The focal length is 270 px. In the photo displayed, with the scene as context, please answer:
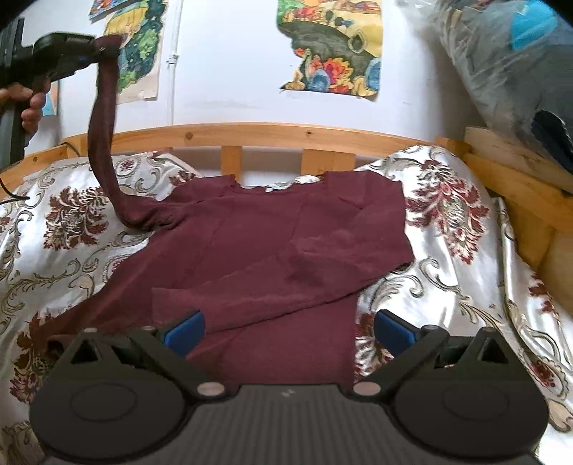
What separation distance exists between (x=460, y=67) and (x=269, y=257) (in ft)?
1.66

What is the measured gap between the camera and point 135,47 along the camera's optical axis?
0.50 metres

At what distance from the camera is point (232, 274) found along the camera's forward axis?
1.104 feet

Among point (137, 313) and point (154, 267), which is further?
point (154, 267)

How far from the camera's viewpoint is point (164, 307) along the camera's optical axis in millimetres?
294

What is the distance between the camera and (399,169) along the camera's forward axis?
1.379ft

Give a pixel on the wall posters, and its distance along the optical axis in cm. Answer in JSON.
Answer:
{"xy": [330, 47], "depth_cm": 48.5}

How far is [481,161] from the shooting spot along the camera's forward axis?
40.9 centimetres

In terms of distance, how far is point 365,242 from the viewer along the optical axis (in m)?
0.33

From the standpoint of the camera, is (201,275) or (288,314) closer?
(288,314)

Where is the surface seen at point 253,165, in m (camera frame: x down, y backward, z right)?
(-0.197, -0.603, -0.088)

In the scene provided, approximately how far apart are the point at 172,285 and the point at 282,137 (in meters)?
0.38

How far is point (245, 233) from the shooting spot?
1.297ft

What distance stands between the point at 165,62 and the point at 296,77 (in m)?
0.37

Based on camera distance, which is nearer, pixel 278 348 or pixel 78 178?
pixel 278 348

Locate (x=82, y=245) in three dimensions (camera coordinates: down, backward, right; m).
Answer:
(-0.007, -0.381, -0.387)

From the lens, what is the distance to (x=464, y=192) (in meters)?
0.35

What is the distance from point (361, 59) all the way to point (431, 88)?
0.18 metres
